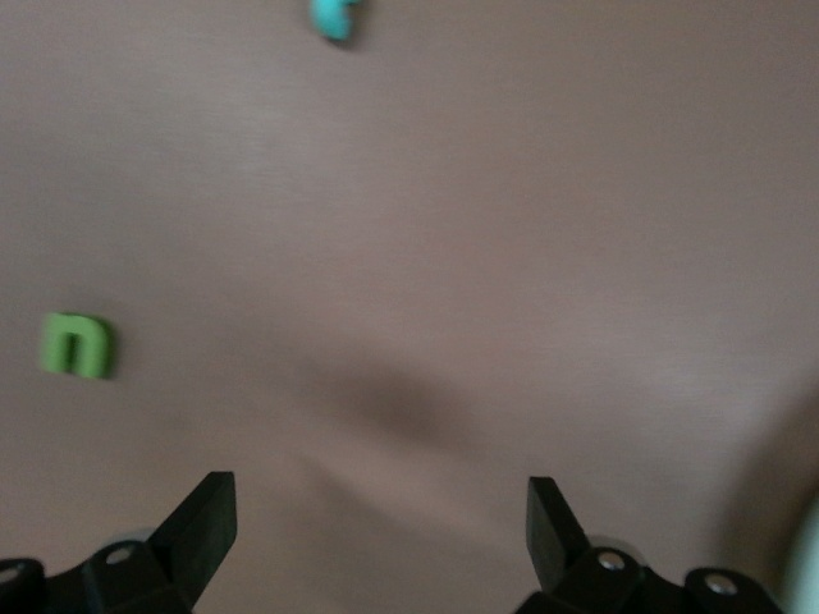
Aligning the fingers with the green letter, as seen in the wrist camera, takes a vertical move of 46 mm up.
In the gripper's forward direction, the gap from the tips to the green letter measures 40 mm.
